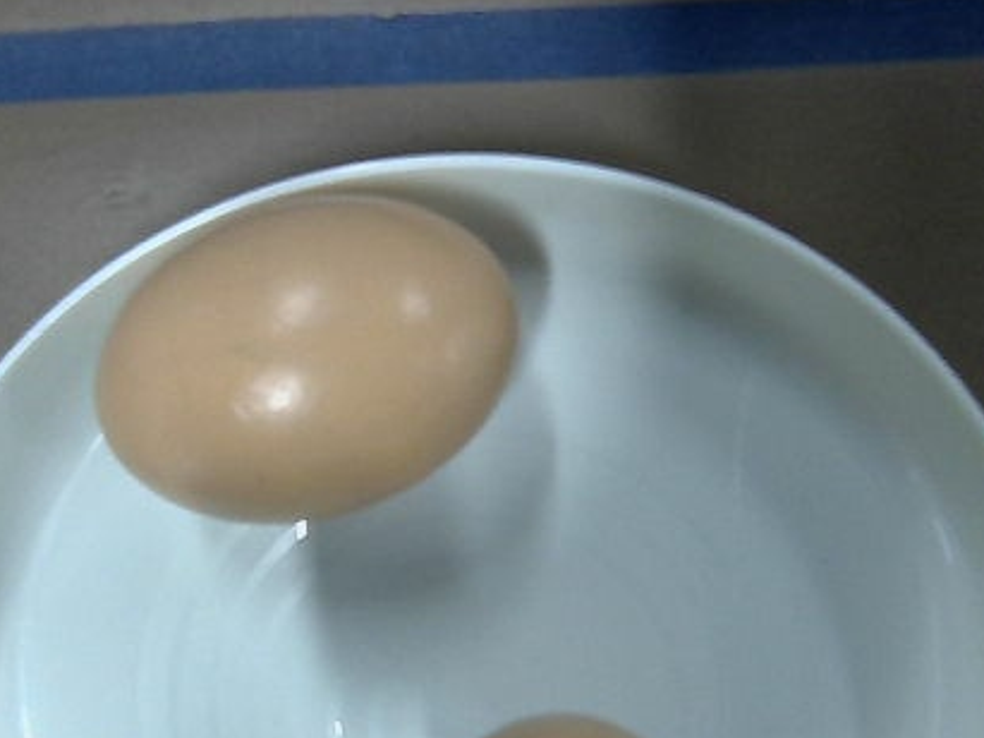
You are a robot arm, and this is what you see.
Query: What would you say the width of the brown egg at x=319, y=348 is (cm)? No need to be exact.
Result: 6 cm
Query: Between the white plate at x=736, y=528 and the brown egg at x=319, y=348, which is further from where the shot was taken?
Result: the white plate
